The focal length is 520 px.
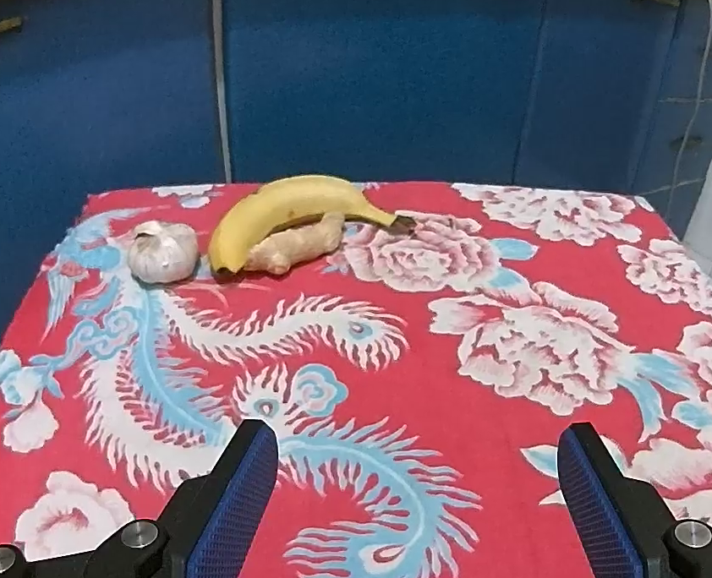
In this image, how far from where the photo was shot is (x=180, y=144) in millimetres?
560

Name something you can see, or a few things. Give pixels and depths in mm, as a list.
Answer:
- garlic bulb (164,250): 352 mm
- yellow banana (282,216): 407 mm
- table (519,392): 290 mm

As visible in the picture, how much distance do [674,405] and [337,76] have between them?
1.679 ft

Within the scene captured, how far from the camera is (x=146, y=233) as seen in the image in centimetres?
35.9

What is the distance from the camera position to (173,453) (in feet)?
0.845

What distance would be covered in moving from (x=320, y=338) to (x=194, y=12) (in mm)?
385

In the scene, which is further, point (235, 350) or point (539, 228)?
point (539, 228)

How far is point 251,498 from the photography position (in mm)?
98

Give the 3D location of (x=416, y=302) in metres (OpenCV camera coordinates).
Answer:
(0.041, 0.009, 0.353)

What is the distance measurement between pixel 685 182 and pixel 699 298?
1.006 m

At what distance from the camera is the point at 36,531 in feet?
0.695

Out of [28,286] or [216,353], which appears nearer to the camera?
[216,353]

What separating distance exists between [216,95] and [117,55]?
127 millimetres

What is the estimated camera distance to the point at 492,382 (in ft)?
0.974

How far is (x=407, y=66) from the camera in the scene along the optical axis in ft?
2.054

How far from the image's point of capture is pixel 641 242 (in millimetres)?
420

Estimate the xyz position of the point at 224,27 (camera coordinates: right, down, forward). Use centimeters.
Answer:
(-14.9, -28.0, 50.2)

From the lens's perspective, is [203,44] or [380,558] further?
[203,44]
